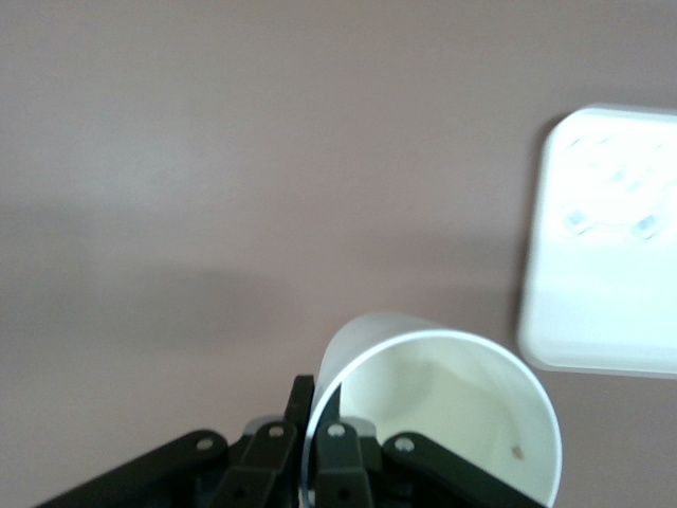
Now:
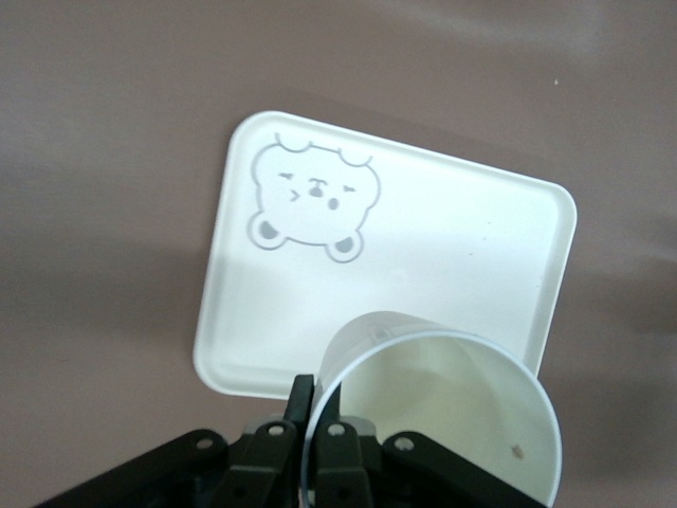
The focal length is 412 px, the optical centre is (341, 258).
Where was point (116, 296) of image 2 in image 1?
[448, 289]
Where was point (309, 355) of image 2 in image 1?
[611, 329]
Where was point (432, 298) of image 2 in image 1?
out of view
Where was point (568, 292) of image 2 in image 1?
out of view
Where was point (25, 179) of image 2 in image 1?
[379, 198]
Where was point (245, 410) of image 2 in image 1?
[554, 382]
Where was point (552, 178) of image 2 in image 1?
out of view
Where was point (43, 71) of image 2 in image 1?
[390, 108]
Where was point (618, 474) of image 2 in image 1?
out of view
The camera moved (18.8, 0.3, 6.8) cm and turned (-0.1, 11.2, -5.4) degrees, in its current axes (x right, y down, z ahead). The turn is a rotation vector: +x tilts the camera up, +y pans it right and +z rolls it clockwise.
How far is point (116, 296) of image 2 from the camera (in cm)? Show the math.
Same point in image 1: (448, 289)
Lens distortion: small
With the camera's turn undone = (448, 289) rotated by (0.1, -11.2, 5.4) degrees = (362, 293)
Parallax in x = 362 - 116 = 246 px
Pixels from centre = 362 - 341 = 21 px
Depth = (focal length · move right - pixels from centre · move ahead) / parallax = (412 · 18.8 - 21 · 6.8) / 246 = (7745.6 - 142.8) / 246 = 7602.8 / 246 = 30.9 cm
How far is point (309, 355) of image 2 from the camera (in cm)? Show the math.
Same point in image 1: (611, 329)
Lens distortion: small
With the camera's turn undone = (611, 329) rotated by (0.1, -11.2, 5.4) degrees = (501, 341)
Parallax in x = 501 - 309 = 192 px
Pixels from centre = 501 - 341 = 160 px
Depth = (focal length · move right - pixels from centre · move ahead) / parallax = (412 · 18.8 - 160 · 6.8) / 192 = (7745.6 - 1088) / 192 = 6657.6 / 192 = 34.7 cm
